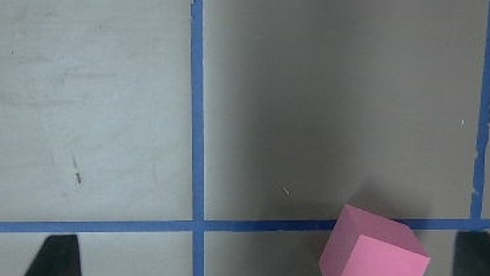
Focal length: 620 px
gripper pushed 50 centimetres where it points... still short of the pink cube seen at <374, 262>?
Answer: No
Would you need to slide right to line up with the pink cube seen at <374, 262>?
Answer: Yes
Along the tool's up/down axis, how far is the pink cube seen at <374, 262> from the gripper's pointing line? No need to be exact. Don't use digits.
Answer: Down: fifteen centimetres
